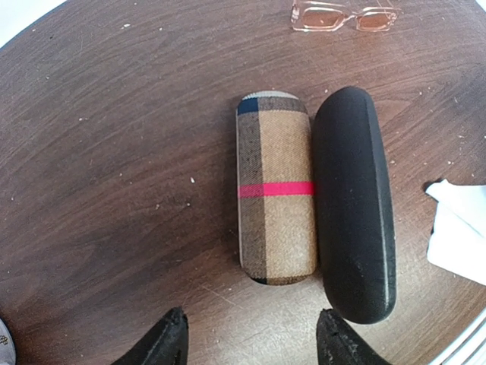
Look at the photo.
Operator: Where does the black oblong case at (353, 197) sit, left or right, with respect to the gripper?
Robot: right
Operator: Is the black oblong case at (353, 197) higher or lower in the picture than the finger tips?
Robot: higher
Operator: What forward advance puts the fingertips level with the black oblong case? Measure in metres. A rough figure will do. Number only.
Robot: 0.06
